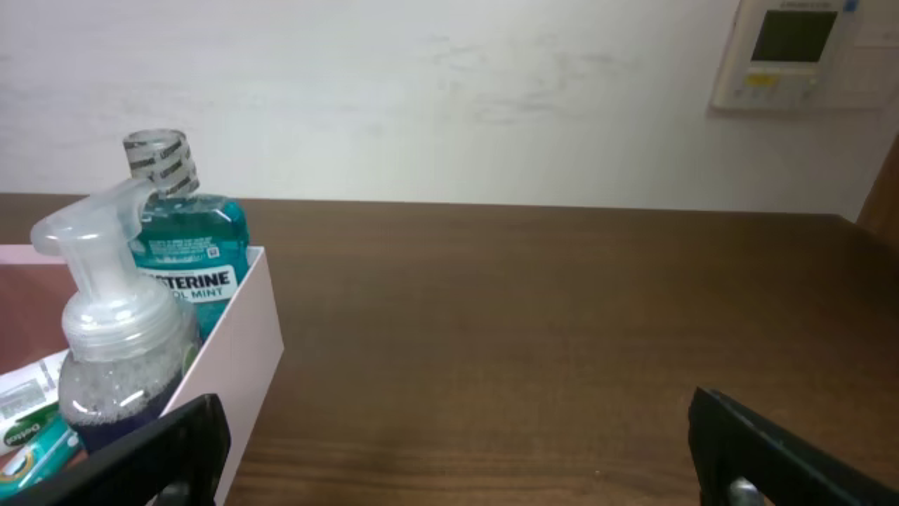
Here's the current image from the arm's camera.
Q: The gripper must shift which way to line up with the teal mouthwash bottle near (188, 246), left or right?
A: left
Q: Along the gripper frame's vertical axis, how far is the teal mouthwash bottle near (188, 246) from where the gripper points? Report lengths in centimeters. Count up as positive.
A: -4
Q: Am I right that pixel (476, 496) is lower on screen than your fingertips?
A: yes
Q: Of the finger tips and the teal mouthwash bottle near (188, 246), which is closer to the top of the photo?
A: the teal mouthwash bottle near (188, 246)
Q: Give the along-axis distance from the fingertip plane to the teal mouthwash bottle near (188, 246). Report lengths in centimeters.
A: 18
